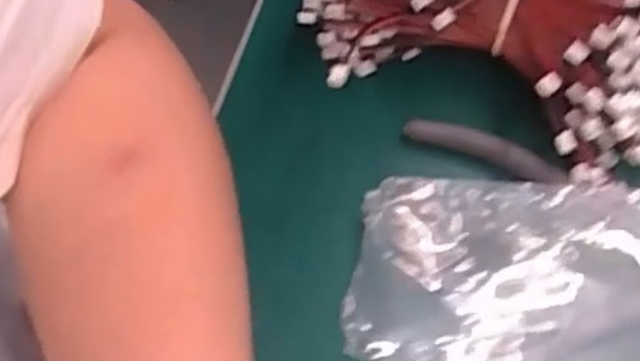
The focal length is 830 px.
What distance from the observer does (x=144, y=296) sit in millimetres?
265

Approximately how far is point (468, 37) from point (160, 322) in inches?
6.94

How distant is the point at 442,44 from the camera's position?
35.2 cm

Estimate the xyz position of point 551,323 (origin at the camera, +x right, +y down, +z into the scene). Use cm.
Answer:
(8.4, 5.2, 30.0)

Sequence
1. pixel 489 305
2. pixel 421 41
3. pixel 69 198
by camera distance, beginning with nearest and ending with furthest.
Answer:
pixel 69 198
pixel 489 305
pixel 421 41

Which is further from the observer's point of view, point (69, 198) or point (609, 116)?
point (609, 116)

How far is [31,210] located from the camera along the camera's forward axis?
28.0 cm

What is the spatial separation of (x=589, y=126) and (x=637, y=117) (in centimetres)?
1.8

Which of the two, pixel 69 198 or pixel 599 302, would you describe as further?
pixel 599 302

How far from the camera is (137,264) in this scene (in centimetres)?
26.6

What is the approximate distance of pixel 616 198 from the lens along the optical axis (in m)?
0.33

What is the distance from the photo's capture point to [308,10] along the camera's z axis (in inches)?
13.91

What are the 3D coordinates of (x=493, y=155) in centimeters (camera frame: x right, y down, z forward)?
(7.2, -1.0, 34.1)

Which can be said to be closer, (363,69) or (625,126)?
(625,126)

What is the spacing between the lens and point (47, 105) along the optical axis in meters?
0.28

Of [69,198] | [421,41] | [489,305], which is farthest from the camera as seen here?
[421,41]

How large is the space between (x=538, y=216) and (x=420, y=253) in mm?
51

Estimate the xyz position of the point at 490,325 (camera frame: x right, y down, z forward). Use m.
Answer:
(0.062, 0.053, 0.301)

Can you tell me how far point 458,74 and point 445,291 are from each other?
0.10 meters

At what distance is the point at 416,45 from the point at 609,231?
0.11 metres

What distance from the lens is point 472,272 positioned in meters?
0.31

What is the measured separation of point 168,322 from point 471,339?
0.358 ft

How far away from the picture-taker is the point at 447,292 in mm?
302
